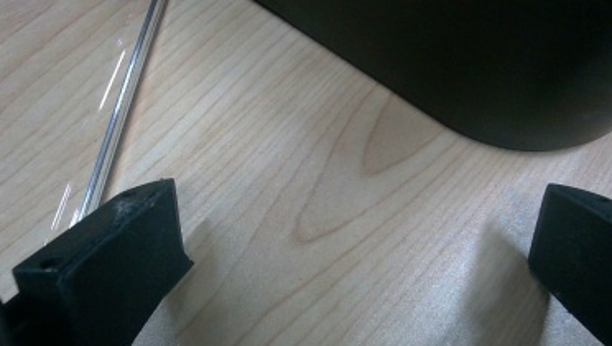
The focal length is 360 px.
Depth of the point at column 528, row 23 from the viewer? Reply in plain English.
Approximately 7.1cm.
Of the point at column 604, row 238 and the point at column 318, row 61, which lies nearer to the camera? Reply in plain English.
The closer one is the point at column 604, row 238.
Pick the nearer of the point at column 153, row 200 and the point at column 157, row 91. Reply in plain English.
The point at column 153, row 200 is closest.
Roughly how far is the point at column 528, row 23 from the point at column 604, row 238 in the actual scene? Reply in plain English.
My estimate is 4.4cm.
The point at column 578, row 51 — depth? Reply in plain English.
Around 7.1cm.
